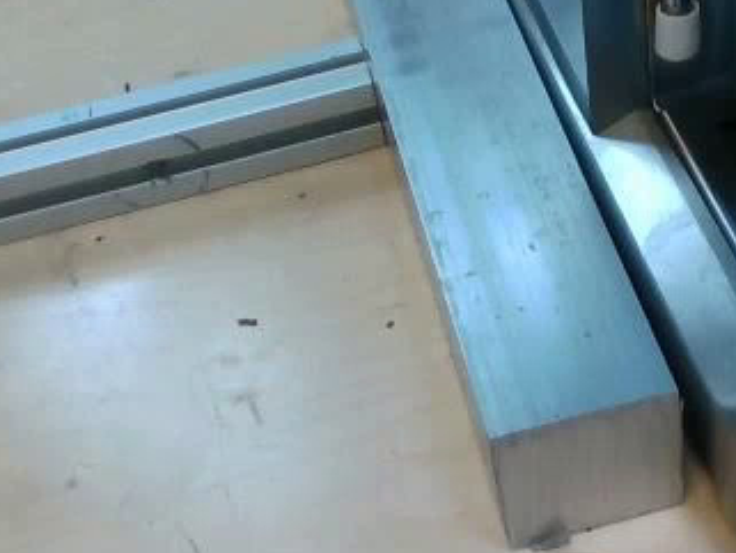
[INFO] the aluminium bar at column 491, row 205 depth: 40.4 cm
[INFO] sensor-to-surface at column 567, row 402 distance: 34.7 cm
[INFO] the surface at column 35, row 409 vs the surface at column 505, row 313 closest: The surface at column 505, row 313
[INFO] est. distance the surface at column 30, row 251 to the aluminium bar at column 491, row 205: 18.1 cm
